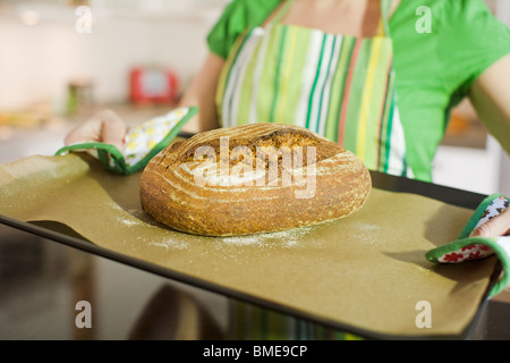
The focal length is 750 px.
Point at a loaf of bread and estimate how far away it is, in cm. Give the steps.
Location: (253, 180)
Endpoints: (139, 187), (368, 176)
Size in pixels = √((368 − 139)² + (187 − 176)²) = 229 px
Physical size ≈ 25.2 cm
Distance = focal length × physical size / size in pixels = 750 × 25.2 / 229 = 82.5 cm
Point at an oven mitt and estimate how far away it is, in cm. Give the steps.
Location: (137, 142)
Endpoints: (56, 154), (197, 110)
Size in pixels = √((197 − 56)² + (154 − 110)²) = 148 px
Physical size ≈ 19.2 cm
Distance = focal length × physical size / size in pixels = 750 × 19.2 / 148 = 97.3 cm
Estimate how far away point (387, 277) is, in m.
0.728
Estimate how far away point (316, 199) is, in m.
0.817
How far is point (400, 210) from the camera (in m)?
0.874
